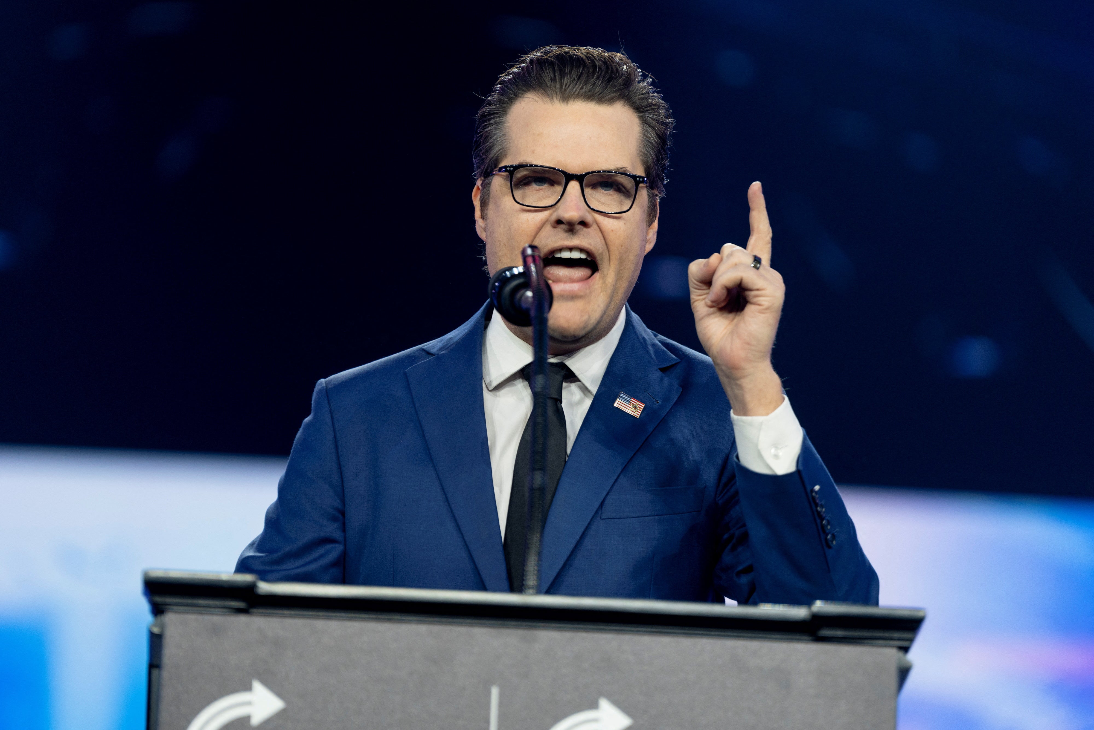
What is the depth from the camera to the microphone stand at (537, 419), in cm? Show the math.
Opposite edges: (535, 245), (537, 592)
True size across the view ≈ 29.4 cm
Apparent size = √((537 - 535)² + (592 - 245)²) = 347 px
Focal length ≈ 6520 px
Distance from the camera = focal length · true size / apparent size = 6520 · 29.4 / 347 = 552.4 cm
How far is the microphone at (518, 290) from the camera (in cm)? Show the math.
Opposite edges: (491, 302), (541, 260)
True size across the view ≈ 5.6 cm
Apparent size = √((541 - 491)² + (302 - 260)²) = 65 px
Distance from the camera = focal length · true size / apparent size = 6520 · 5.6 / 65 = 561.7 cm
